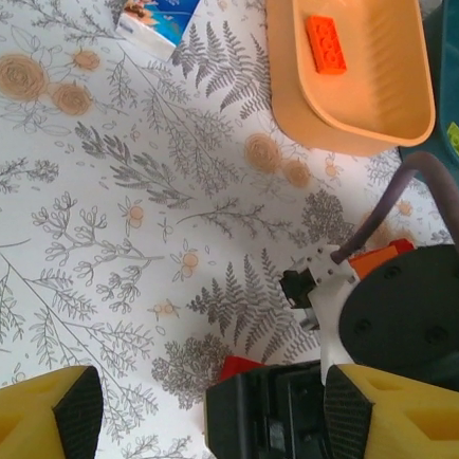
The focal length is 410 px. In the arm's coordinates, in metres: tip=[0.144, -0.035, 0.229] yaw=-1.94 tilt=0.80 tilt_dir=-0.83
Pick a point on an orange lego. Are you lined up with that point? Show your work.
Orange lego: at (325, 42)
Spot straight below the gripper: (79, 353)
Error right in the image ≈ 0.227 m
Error up in the image ≈ 0.310 m
Image right, in the arm's axes = (cos(yaw), sin(yaw)) = (cos(-1.94), sin(-1.94)) = (-0.361, -0.933)
Image up, in the arm's axes = (-sin(yaw), cos(yaw)) = (0.933, -0.361)
Move = error right × image right + error up × image up = 0.227 × (-0.361, -0.933) + 0.310 × (0.933, -0.361) = (0.207, -0.324) m
New position = tip + move = (0.144, -0.035) + (0.207, -0.324) = (0.351, -0.359) m
Distance to move = √(0.207² + (-0.324)²) = 0.384 m
Lined up (within 0.02 m)? 0.384 ≥ 0.02, so no
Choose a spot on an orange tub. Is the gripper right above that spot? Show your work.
Orange tub: at (367, 110)
Spot straight below the gripper: (79, 353)
Error right in the image ≈ 0.291 m
Error up in the image ≈ 0.252 m
Image right, in the arm's axes = (cos(yaw), sin(yaw)) = (cos(-1.94), sin(-1.94)) = (-0.361, -0.933)
Image up, in the arm's axes = (-sin(yaw), cos(yaw)) = (0.933, -0.361)
Move = error right × image right + error up × image up = 0.291 × (-0.361, -0.933) + 0.252 × (0.933, -0.361) = (0.130, -0.362) m
New position = tip + move = (0.144, -0.035) + (0.130, -0.362) = (0.274, -0.397) m
Distance to move = √(0.130² + (-0.362)²) = 0.385 m
Lined up (within 0.02 m)? 0.385 ≥ 0.02, so no
